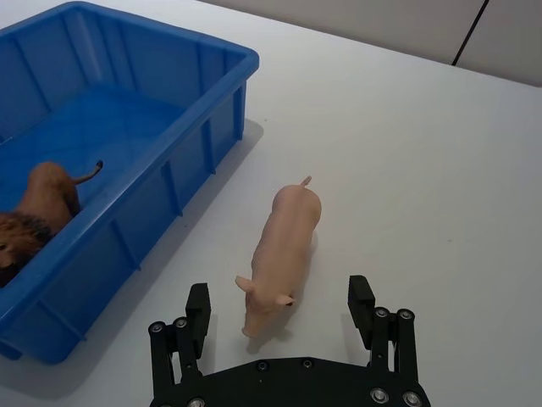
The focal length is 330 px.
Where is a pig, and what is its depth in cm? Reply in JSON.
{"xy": [281, 256], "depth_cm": 17.0}
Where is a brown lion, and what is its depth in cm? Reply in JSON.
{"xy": [47, 205], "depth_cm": 17.2}
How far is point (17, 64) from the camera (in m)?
0.25
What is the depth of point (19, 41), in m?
0.25
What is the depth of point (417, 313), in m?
0.20
